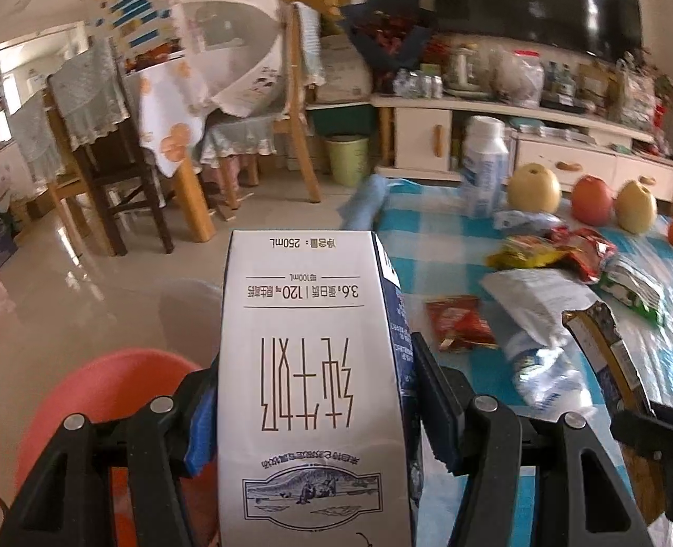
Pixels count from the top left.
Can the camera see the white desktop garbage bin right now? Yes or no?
no
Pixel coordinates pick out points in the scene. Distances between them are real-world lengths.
distance the point at (x=466, y=82) and the point at (x=228, y=377)
Tell me briefly.
Estimated: 142.4 centimetres.
what depth is the pink bin at
Tell me briefly.
Depth: 19.0 centimetres.
How far is the point at (x=410, y=470) to the point at (x=416, y=204)? Tell me briefly.
That's roughly 40.8 centimetres.
